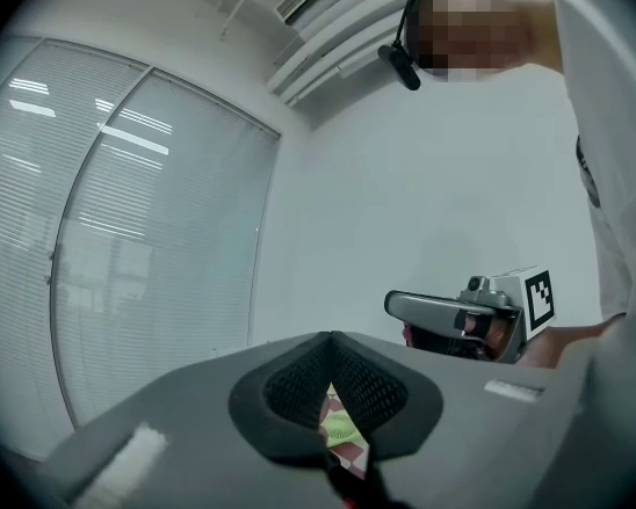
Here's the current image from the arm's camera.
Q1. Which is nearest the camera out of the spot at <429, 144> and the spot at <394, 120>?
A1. the spot at <429, 144>

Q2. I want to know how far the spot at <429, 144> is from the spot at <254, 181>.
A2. 41.7 inches

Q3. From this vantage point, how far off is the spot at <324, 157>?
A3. 47.3 inches

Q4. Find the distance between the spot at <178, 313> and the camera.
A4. 29.5 inches

